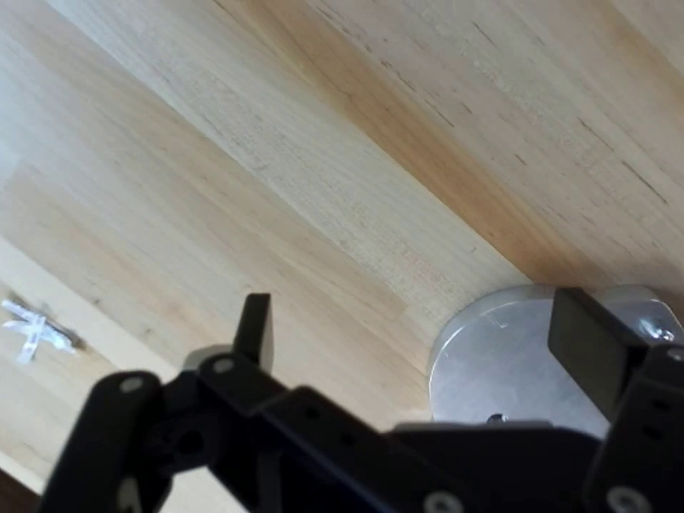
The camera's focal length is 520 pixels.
**What's the camera's distance to the spot at pixel 576,331 (millimetres)?**
Approx. 150 mm.

**I want to know how far the spot at pixel 404,104 is from the camera. [millimetres]**
Approx. 303 mm.

**the depth at the spot at pixel 40,310 (millimetres)?**
Approx. 389 mm.

